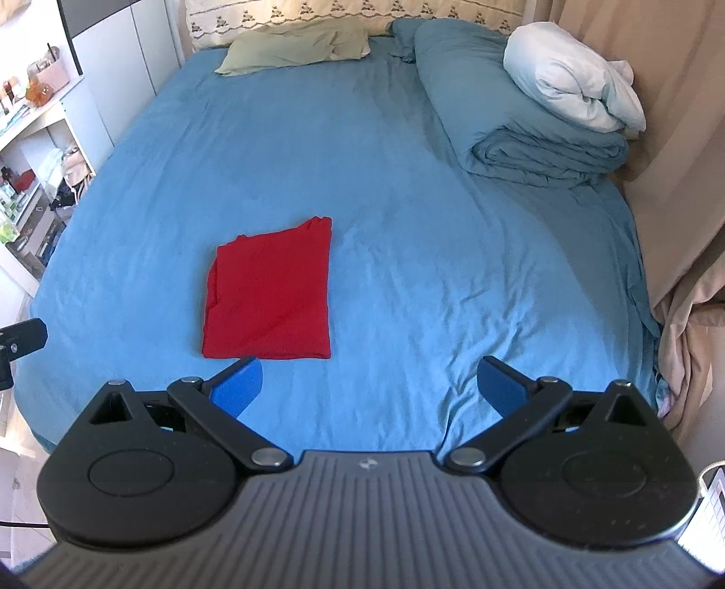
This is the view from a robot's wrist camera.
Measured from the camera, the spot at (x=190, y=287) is 24.9 inches away.
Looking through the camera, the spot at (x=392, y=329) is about 24.5 inches away.
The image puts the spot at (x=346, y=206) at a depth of 31.0 inches.
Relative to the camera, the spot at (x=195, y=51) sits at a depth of 49.8 inches.
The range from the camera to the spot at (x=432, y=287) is 26.6 inches.
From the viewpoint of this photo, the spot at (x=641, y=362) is 24.0 inches away.
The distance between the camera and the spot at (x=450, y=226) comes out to 30.2 inches.
